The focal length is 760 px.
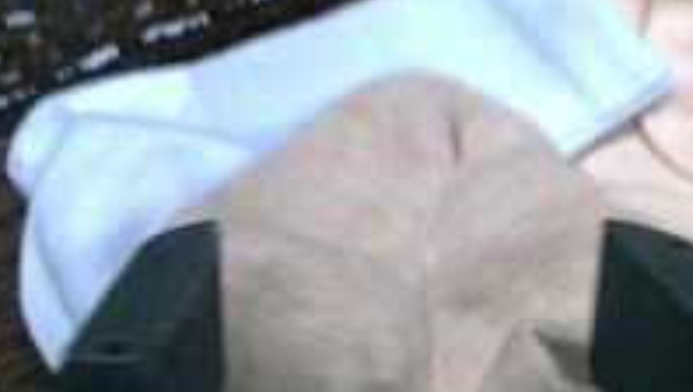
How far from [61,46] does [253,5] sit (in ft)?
0.18

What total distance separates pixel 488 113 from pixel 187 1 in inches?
3.95

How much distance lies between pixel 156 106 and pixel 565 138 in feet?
0.33

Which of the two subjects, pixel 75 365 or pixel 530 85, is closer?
pixel 75 365

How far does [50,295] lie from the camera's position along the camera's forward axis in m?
0.15

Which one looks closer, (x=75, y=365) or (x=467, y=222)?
(x=75, y=365)

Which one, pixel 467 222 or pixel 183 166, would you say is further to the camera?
pixel 183 166

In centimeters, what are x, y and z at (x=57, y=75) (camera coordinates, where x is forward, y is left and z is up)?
(19.9, 7.6, 3.2)

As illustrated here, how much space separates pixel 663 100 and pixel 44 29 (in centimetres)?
15.1

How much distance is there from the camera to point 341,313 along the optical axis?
9.2 centimetres

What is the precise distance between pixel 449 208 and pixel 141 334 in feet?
0.21

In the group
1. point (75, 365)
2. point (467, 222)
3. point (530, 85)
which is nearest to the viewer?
point (75, 365)

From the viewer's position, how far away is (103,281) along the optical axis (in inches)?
5.71

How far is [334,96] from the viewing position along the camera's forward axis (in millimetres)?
191

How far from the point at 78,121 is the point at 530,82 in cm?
10.6

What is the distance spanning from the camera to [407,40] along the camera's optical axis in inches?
7.91

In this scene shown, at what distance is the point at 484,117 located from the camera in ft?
0.45

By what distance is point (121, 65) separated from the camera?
20.6 centimetres

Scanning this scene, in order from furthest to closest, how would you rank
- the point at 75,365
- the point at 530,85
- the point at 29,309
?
the point at 530,85
the point at 29,309
the point at 75,365

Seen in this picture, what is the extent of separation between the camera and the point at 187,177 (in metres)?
0.16

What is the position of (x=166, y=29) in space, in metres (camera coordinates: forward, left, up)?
(0.207, 0.049, 0.045)

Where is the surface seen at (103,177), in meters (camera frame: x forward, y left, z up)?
(0.154, 0.050, 0.004)

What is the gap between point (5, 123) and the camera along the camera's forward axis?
0.658 feet
